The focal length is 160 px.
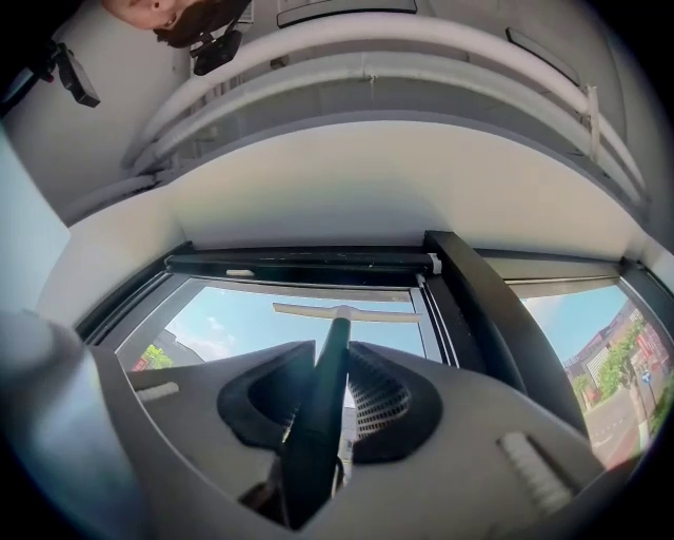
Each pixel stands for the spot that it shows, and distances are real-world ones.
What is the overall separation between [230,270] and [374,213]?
1.213ft

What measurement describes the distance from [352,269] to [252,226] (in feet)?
1.11

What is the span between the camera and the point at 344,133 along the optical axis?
0.906ft

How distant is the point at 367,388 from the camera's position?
8.2cm

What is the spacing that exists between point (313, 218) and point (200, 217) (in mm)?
432

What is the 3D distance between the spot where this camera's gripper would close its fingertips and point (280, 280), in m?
0.24

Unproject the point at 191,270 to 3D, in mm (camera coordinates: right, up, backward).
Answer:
(-429, -13, -384)

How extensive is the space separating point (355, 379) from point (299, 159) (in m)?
0.40

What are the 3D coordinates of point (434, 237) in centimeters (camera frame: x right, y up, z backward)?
(22.3, 6.4, -31.9)

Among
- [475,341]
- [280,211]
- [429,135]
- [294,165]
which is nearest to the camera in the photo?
[475,341]

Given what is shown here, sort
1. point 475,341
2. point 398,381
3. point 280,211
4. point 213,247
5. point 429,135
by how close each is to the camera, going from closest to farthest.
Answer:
1. point 398,381
2. point 475,341
3. point 429,135
4. point 280,211
5. point 213,247

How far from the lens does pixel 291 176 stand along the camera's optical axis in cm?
34.7

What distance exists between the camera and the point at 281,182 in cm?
35.8

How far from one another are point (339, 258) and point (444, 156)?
12.51 inches

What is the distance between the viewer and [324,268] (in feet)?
1.01

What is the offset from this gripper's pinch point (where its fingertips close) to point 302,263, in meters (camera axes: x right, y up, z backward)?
(-0.056, 0.059, -0.210)

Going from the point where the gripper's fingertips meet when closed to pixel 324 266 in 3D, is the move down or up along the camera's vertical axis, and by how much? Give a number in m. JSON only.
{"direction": "up", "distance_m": 0.053}

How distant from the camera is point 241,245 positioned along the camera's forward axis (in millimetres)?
488

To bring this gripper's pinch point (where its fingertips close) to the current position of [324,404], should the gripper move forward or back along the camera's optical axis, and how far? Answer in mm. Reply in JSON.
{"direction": "back", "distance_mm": 35}

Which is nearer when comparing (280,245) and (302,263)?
(302,263)

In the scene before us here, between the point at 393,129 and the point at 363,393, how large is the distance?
0.41 m

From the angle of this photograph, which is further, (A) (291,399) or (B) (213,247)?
(B) (213,247)

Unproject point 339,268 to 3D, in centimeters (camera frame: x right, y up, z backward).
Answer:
(1.0, -0.4, -30.0)

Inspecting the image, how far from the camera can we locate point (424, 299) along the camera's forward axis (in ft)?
0.84

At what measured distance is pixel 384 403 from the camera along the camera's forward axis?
0.07 meters

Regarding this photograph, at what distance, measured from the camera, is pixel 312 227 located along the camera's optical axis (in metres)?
0.41

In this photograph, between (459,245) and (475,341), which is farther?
(459,245)
